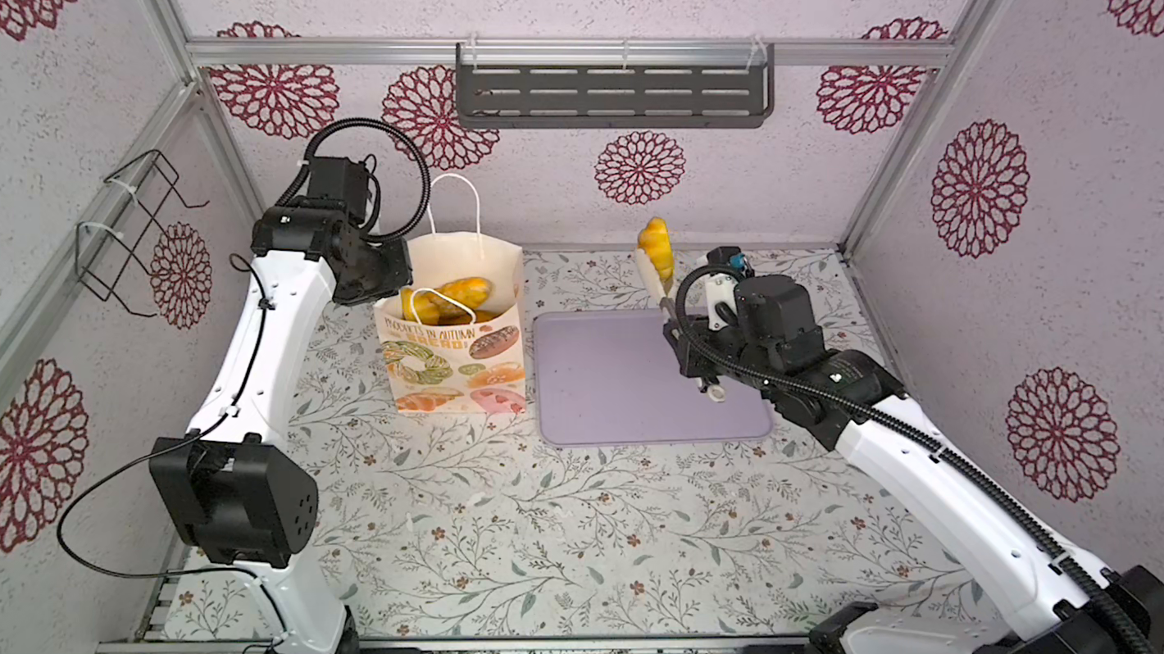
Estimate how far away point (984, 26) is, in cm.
90.2
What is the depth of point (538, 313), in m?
1.135
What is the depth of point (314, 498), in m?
0.535
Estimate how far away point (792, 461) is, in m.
0.948
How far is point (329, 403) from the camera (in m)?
1.018
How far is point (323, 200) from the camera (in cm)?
63.1
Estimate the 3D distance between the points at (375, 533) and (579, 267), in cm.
61.2
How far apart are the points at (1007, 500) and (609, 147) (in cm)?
82.4
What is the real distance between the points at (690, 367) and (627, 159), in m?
0.567
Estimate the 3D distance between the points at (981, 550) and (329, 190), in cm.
64.4
